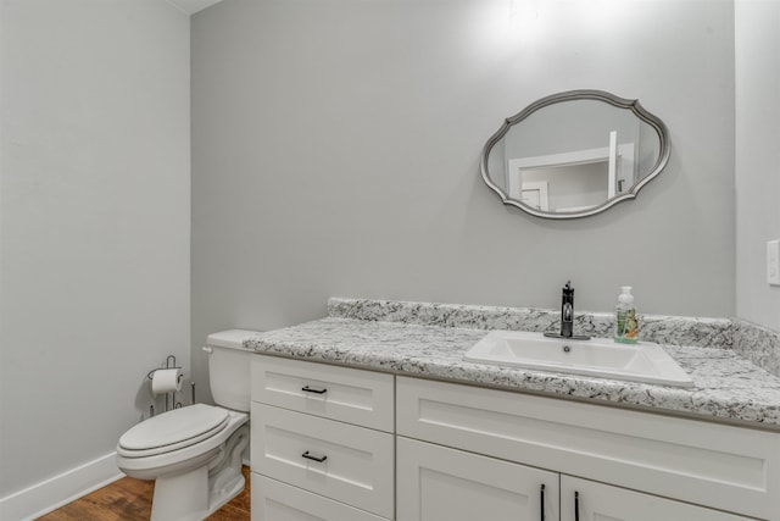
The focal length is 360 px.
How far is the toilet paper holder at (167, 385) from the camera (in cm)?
224.1
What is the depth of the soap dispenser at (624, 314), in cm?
119.5
